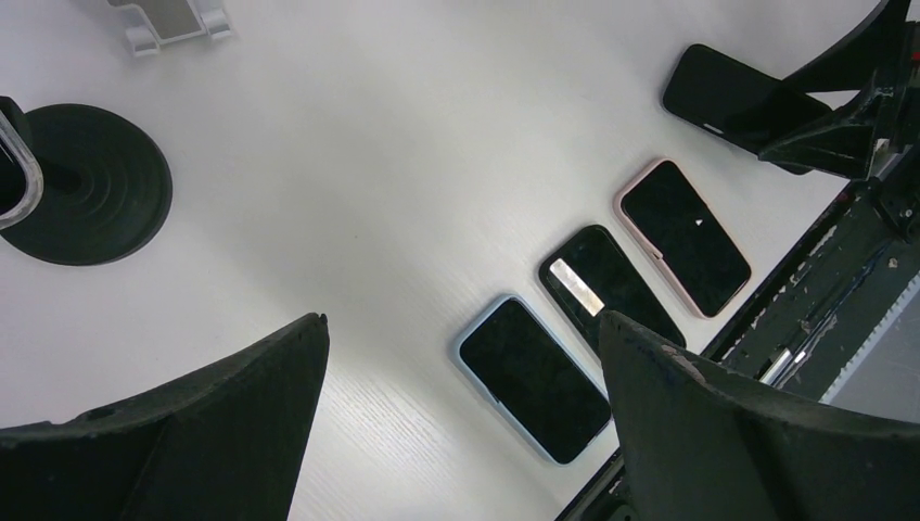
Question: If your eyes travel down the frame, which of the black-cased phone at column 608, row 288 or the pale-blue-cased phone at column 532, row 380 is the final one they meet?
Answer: The pale-blue-cased phone.

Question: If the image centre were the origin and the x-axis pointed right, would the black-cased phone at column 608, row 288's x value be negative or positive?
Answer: Positive.

